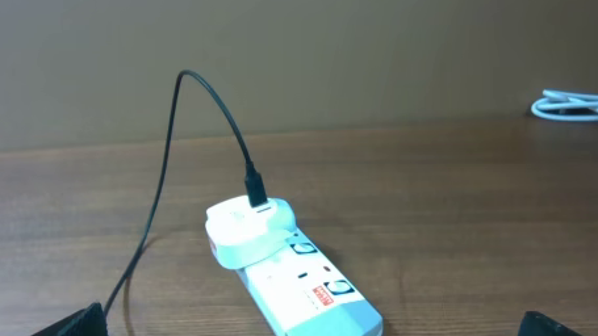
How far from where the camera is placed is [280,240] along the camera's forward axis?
0.341 m

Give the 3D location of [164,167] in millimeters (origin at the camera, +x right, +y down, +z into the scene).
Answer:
(-173, -1, 557)

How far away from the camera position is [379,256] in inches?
14.55

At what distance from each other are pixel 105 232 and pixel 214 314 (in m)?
0.181

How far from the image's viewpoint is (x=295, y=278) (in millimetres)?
319

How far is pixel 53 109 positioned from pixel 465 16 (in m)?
0.592

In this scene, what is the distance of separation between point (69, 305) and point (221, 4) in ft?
1.280

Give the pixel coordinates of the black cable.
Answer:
(164,150)

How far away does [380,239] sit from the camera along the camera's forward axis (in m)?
0.390

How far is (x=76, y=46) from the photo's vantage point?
1.918ft

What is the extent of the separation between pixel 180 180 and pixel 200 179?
1.02 inches

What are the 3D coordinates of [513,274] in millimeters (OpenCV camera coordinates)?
(171, 86, 333)

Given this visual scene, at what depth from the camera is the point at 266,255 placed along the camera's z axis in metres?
0.335

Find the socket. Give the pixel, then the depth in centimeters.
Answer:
(295, 289), 30.9 centimeters

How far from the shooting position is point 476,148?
528 mm

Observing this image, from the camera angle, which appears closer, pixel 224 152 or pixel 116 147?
pixel 224 152

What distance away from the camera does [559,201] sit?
415mm

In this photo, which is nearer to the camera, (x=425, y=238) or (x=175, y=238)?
(x=425, y=238)

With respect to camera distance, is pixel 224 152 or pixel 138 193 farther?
pixel 224 152
